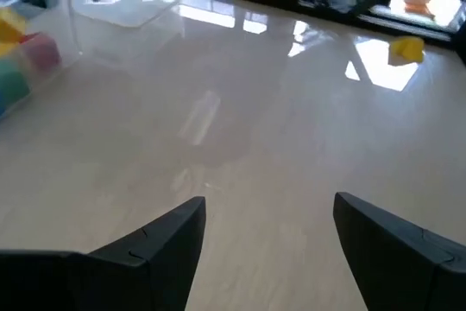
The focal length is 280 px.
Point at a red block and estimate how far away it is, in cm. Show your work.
Position in the image: (39, 47)
Edges: (29, 58), (55, 40)
Size in the image = sqrt((55 - 29)^2 + (58 - 40)^2) = 32 px
True size: about 3.8 cm
Distance = focal length * true size / size in the image = 280 * 3.8 / 32 = 33.2 cm
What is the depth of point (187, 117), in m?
0.324
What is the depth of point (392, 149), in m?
0.334
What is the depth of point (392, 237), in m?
0.070
